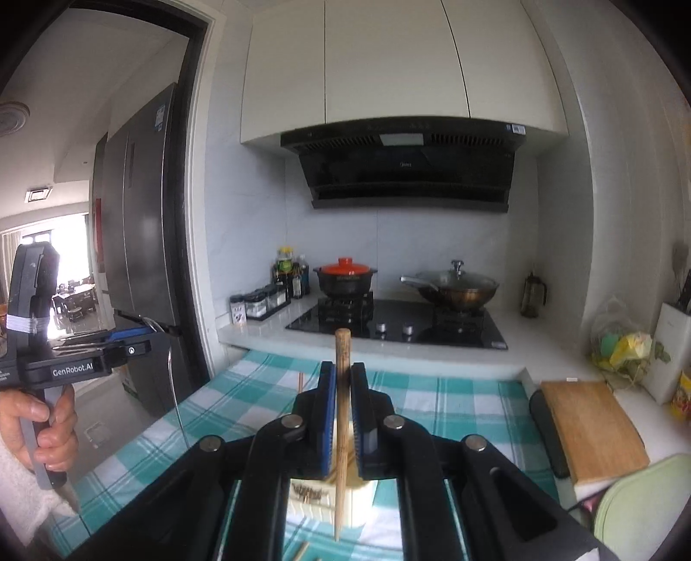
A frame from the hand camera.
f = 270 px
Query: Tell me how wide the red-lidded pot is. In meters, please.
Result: roughly 0.204 metres
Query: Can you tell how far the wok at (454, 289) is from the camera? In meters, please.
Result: roughly 0.779 metres
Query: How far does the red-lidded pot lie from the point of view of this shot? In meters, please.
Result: roughly 0.960 metres
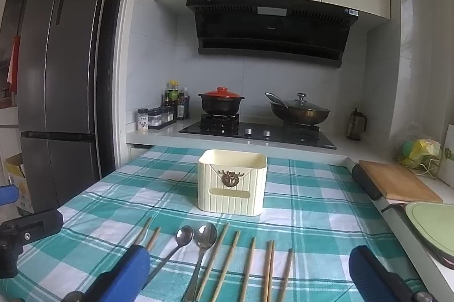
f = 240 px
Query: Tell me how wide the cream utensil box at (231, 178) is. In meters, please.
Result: roughly 0.157 metres
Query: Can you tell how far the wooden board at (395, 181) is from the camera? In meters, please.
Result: roughly 0.662 metres
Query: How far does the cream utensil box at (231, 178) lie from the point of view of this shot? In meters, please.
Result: roughly 0.548 metres
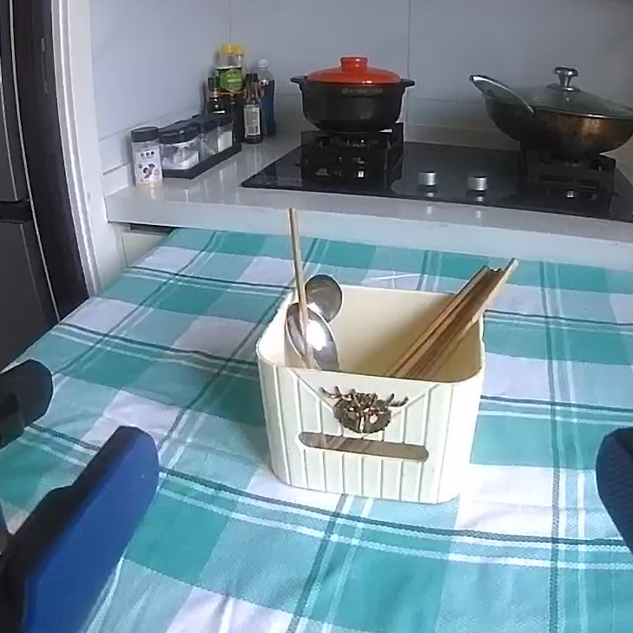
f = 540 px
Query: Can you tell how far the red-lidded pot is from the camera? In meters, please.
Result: roughly 0.981 metres
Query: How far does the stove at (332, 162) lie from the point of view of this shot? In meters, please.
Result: roughly 1.033 metres
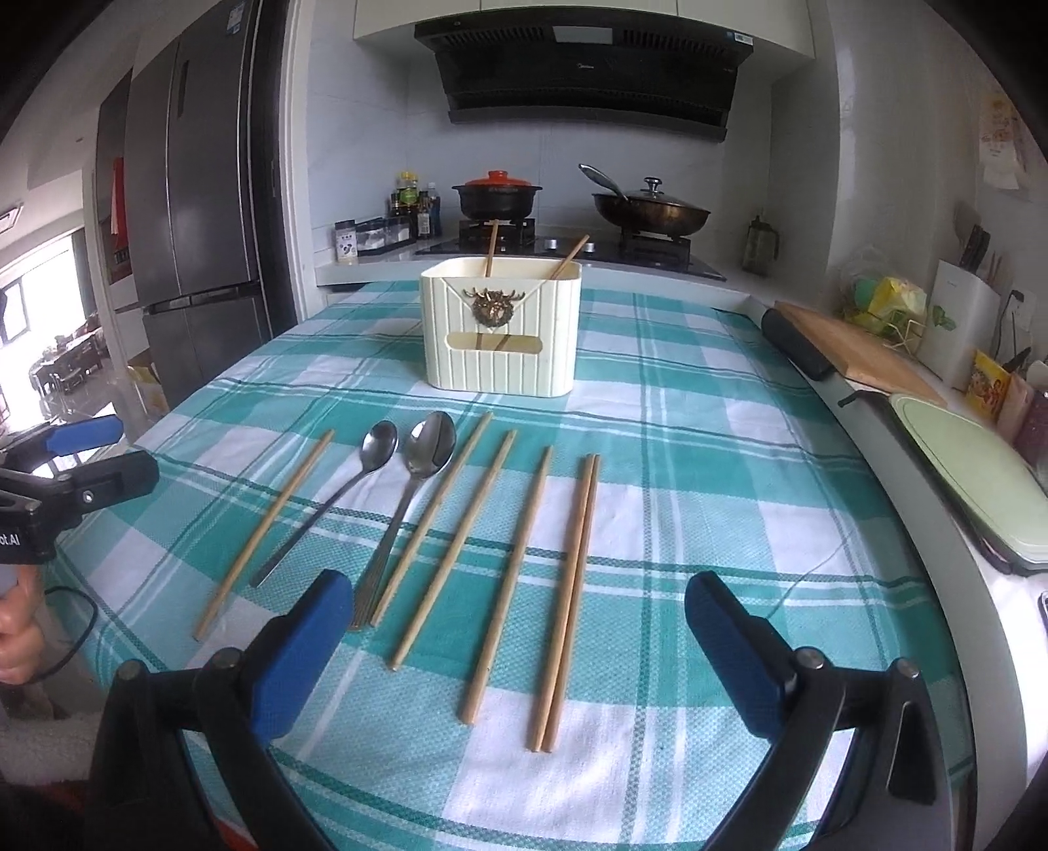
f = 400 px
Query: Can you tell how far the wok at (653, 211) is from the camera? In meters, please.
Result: roughly 0.796 metres
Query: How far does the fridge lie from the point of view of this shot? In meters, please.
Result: roughly 0.815 metres
